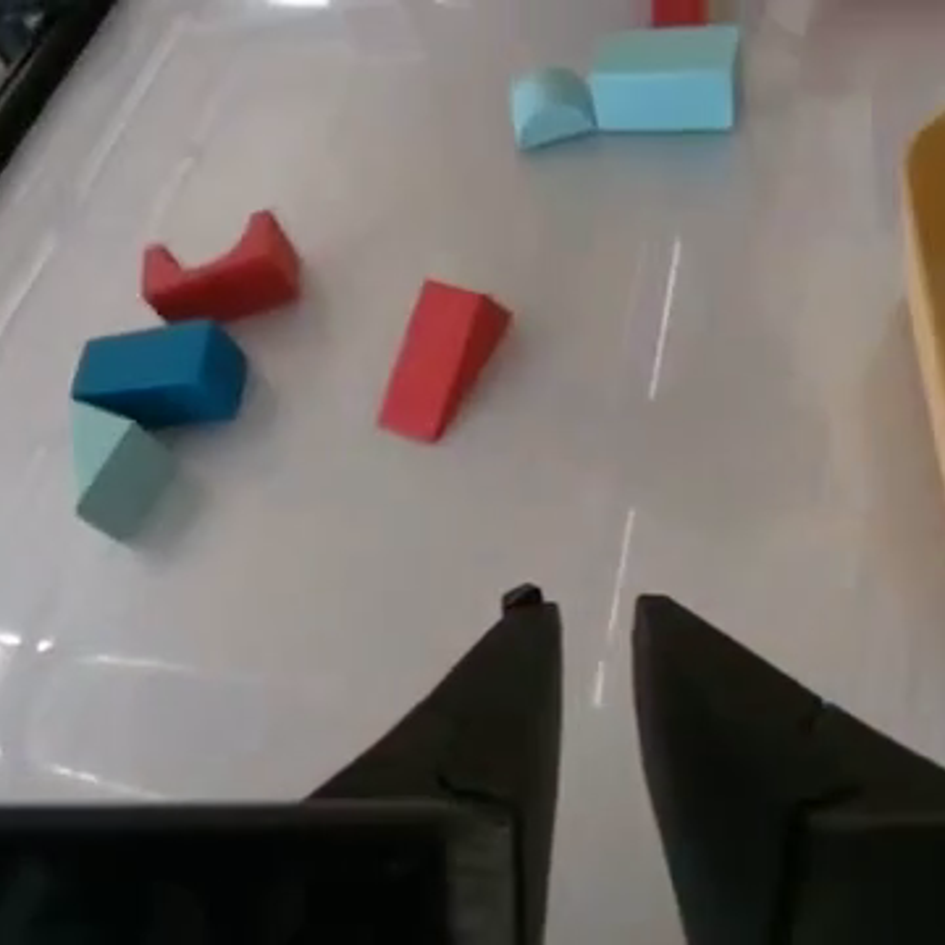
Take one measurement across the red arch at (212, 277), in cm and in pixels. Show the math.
Actual span ~ 6.6 cm
Endpoints: (145, 299), (295, 251)
Apparent span = sqrt((295 - 145)**2 + (299 - 251)**2) = 157 px
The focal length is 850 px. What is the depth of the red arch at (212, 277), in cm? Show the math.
Distance from the camera = focal length * actual span / apparent span = 850 * 6.6 / 157 = 35.7 cm
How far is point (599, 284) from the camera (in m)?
0.334
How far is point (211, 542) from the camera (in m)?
0.317
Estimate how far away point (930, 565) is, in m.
0.248
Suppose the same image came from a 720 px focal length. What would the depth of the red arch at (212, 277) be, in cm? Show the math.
Distance from the camera = focal length * actual span / apparent span = 720 * 6.6 / 157 = 30.3 cm
